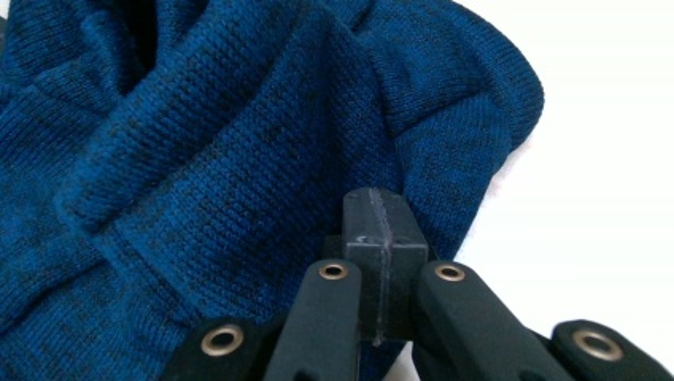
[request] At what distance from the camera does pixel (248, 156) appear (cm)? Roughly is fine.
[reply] Pixel (248, 156) lies at roughly 8 centimetres from the camera.
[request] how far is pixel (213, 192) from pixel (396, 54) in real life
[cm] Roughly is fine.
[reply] Measured in 3D, the distance from pixel (396, 54) to pixel (213, 192) is 9 centimetres.
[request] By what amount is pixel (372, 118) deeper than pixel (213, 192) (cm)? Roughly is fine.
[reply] The distance from the camera to pixel (372, 118) exceeds that to pixel (213, 192) by 3 centimetres.
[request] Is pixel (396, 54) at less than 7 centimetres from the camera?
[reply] No
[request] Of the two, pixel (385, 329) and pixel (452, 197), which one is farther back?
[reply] Of pixel (385, 329) and pixel (452, 197), the camera is farther from pixel (452, 197).
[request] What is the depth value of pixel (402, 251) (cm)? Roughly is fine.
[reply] The estimated depth of pixel (402, 251) from the camera is 7 centimetres.
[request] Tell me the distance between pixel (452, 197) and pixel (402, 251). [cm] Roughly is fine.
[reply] The direct distance between pixel (452, 197) and pixel (402, 251) works out to 4 centimetres.
